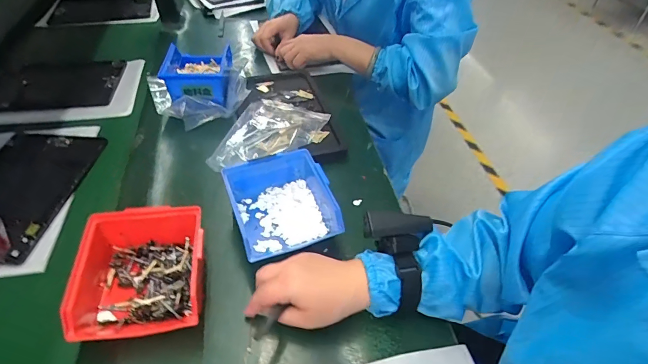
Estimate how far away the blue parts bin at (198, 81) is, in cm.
67.6
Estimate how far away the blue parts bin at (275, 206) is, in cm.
48.2
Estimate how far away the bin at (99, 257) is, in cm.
40.7
